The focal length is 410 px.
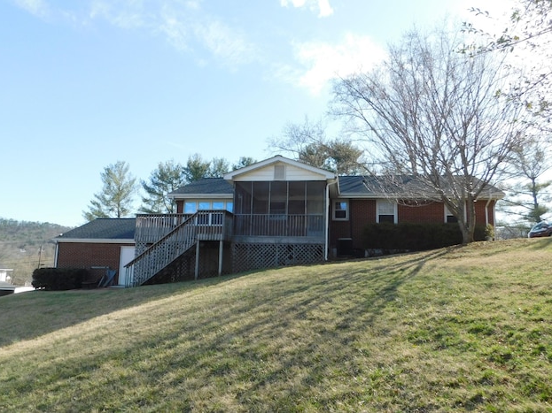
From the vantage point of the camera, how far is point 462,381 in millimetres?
4445

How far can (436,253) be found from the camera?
13.9 meters

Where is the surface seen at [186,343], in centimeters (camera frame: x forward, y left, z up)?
(678, 148, -227)

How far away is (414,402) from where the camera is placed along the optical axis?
13.8 ft

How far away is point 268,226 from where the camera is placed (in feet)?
55.5

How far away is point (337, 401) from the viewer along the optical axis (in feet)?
14.7

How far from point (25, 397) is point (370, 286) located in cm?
654

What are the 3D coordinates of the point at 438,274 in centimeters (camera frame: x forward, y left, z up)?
(963, -383, -161)

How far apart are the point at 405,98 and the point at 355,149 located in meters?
15.9

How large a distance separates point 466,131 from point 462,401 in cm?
1189

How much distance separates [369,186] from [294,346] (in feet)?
46.1

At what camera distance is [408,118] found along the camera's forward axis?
1515cm

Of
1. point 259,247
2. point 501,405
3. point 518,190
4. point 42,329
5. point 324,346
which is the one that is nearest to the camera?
point 501,405

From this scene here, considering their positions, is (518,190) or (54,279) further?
(518,190)

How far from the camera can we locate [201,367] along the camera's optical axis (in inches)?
228

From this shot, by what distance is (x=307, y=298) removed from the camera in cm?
860

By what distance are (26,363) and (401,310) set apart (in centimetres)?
647

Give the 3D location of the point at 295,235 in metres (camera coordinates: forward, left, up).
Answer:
(16.51, -0.79, -1.18)

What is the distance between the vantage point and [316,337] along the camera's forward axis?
20.7 feet

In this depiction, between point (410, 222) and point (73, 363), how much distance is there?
1497 centimetres

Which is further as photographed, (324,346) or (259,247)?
(259,247)

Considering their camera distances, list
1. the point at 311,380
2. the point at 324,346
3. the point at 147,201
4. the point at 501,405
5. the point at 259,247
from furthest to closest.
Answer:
the point at 147,201
the point at 259,247
the point at 324,346
the point at 311,380
the point at 501,405

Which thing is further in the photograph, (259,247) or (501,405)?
(259,247)
